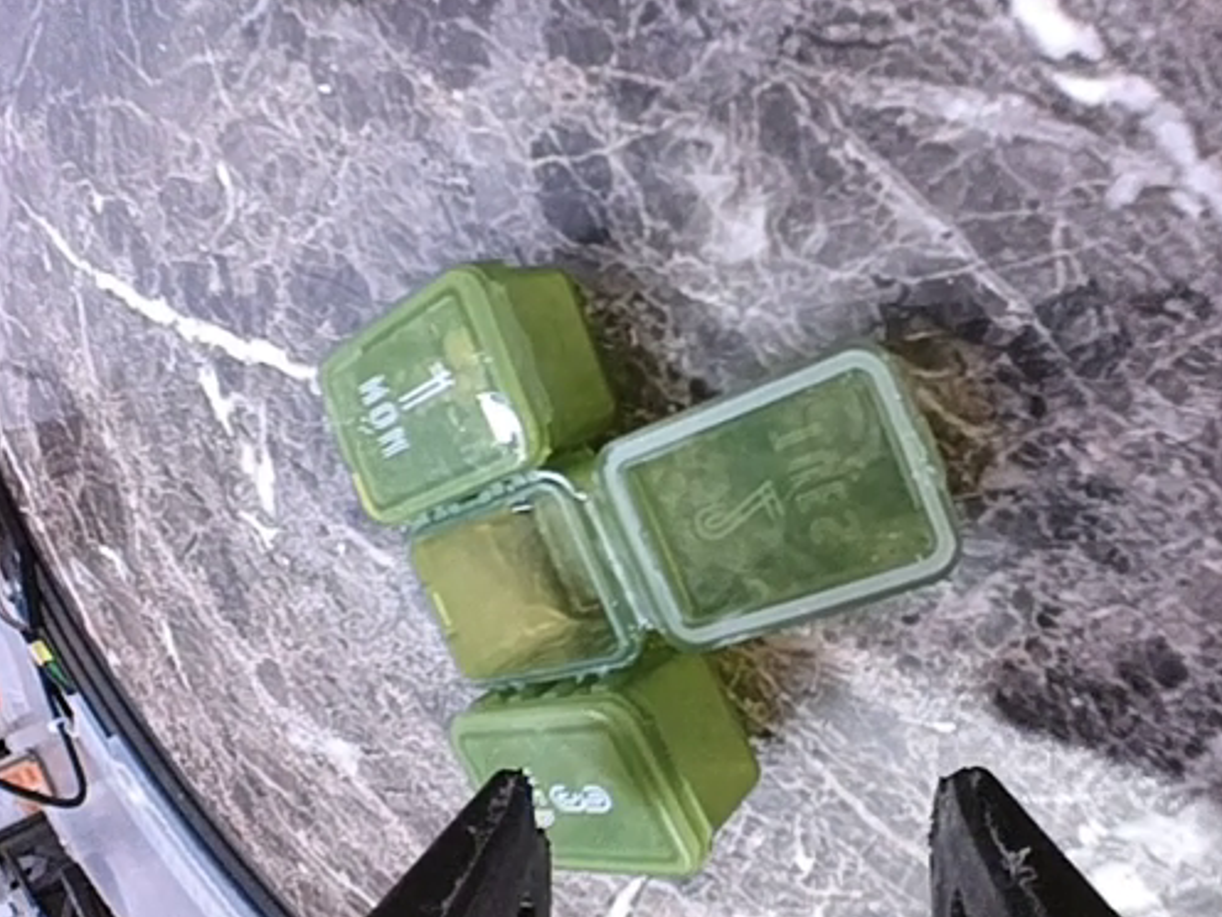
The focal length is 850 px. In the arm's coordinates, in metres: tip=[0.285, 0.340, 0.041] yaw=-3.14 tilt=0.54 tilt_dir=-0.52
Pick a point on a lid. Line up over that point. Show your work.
Lid: at (787, 504)
Where the gripper would land: (827, 705)
Gap right in the picture ~ 0.000 m
Gap up in the picture ~ 0.037 m
Picture right, in the arm's axes = (cos(yaw), sin(yaw)) = (cos(-3.14), sin(-3.14)) = (-1.000, -0.002)
Picture up, in the arm's axes = (-sin(yaw), cos(yaw)) = (0.002, -1.000)
Move = gap right * picture right + gap up * picture up = 0.000 * (-1.000, -0.002) + 0.037 * (0.002, -1.000) = (0.000, -0.037) m
New position = tip + move = (0.285, 0.340) + (0.000, -0.037) = (0.285, 0.303) m
Distance to move = sqrt(0.000**2 + (-0.037)**2) = 0.037 m
Already lined up (within 0.02 m)? 0.037 >= 0.02, so no
